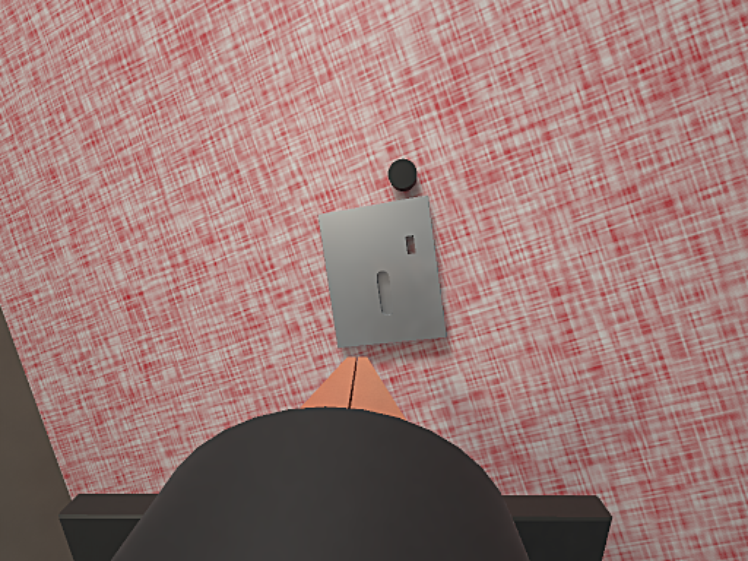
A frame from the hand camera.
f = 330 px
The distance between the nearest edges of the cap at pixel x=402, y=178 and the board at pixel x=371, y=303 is 7 mm.
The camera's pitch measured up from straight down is 10 degrees.
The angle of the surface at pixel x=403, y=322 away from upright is 90 degrees.
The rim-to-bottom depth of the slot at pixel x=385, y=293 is 5 mm.
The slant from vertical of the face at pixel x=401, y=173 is 90 degrees.
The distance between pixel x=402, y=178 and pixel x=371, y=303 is 92 mm.
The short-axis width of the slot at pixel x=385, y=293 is 9 mm.
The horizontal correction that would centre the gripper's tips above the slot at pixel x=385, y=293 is 23 mm.
